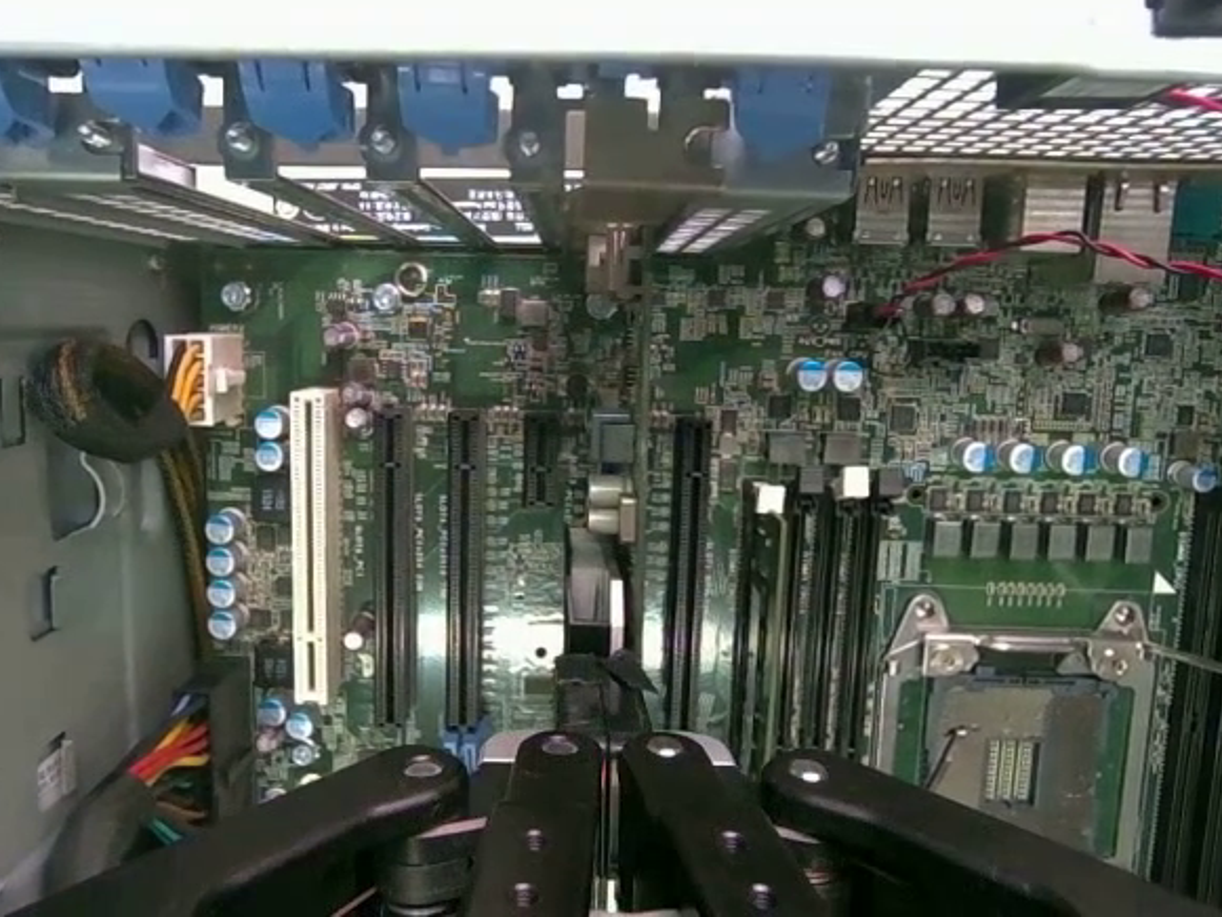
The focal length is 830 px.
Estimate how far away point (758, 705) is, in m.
0.234
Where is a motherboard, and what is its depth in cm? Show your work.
Location: (884, 522)
Edge pixels: (209, 477), (1217, 559)
Apparent span = sqrt((1217 - 209)^2 + (559 - 477)^2) = 1011 px
Actual span: about 28.0 cm
Depth = focal length * actual span / apparent span = 830 * 28.0 / 1011 = 23.0 cm
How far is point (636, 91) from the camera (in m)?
0.111
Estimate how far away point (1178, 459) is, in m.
0.225
